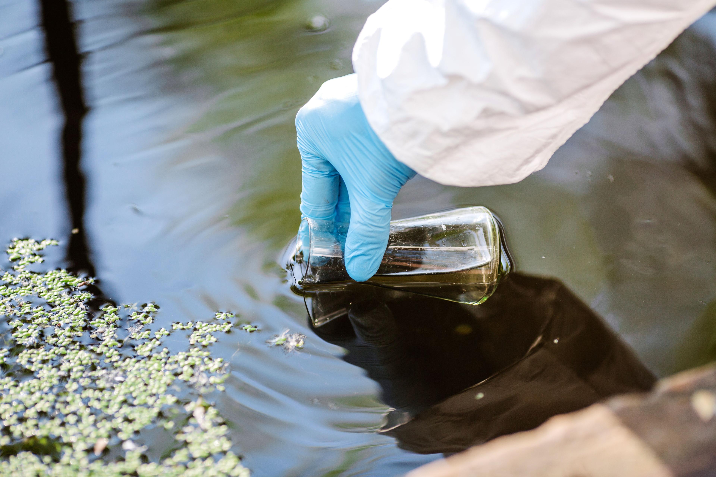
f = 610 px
1. how long is the submerged glass bottle part
Use cm.
around 14.2 cm
2. What is the distance between the camera and the blue latex glove in cm?
around 35.9 cm
